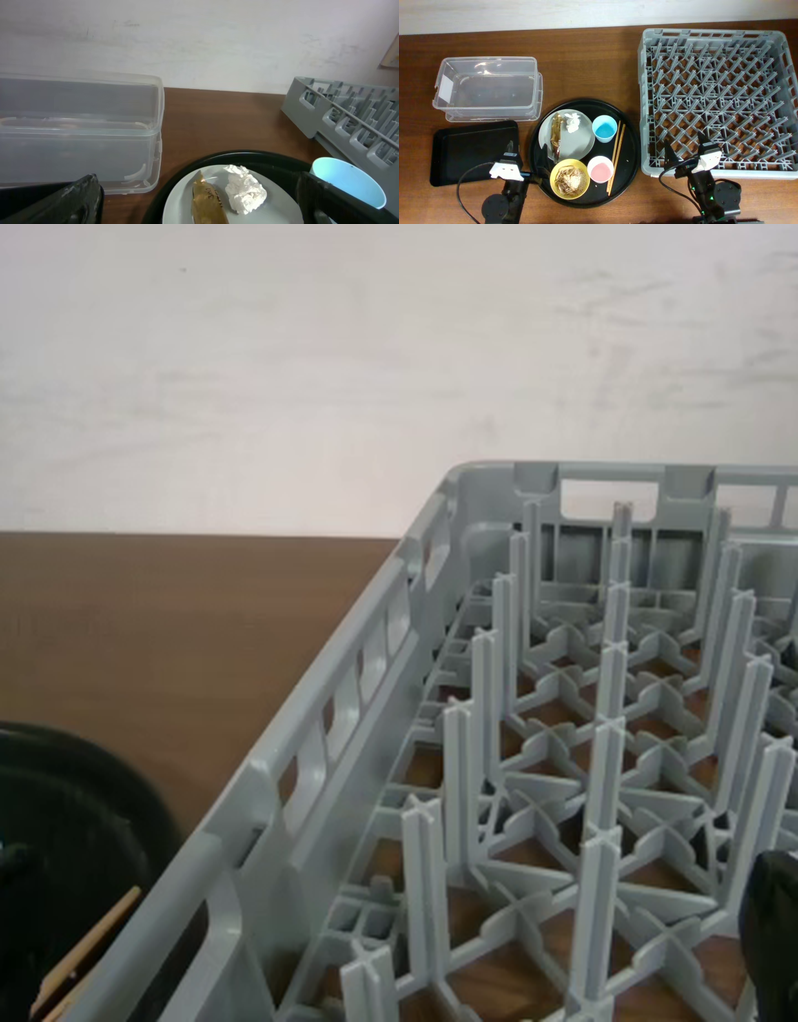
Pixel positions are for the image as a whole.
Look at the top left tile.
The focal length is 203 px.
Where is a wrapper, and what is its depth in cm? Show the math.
Location: (205, 202)
Edge pixels: (191, 206), (218, 196)
Apparent size = √((218 − 191)² + (206 − 196)²) = 29 px
Physical size ≈ 3.7 cm
Distance = focal length × physical size ÷ apparent size = 203 × 3.7 ÷ 29 = 25.9 cm
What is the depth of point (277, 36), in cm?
61.4
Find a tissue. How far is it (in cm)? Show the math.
Location: (245, 188)
Edge pixels: (228, 175), (256, 208)
Apparent size = √((256 − 228)² + (208 − 175)²) = 43 px
Physical size ≈ 6.2 cm
Distance = focal length × physical size ÷ apparent size = 203 × 6.2 ÷ 43 = 29.3 cm
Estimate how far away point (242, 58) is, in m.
0.627
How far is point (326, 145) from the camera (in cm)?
44.6
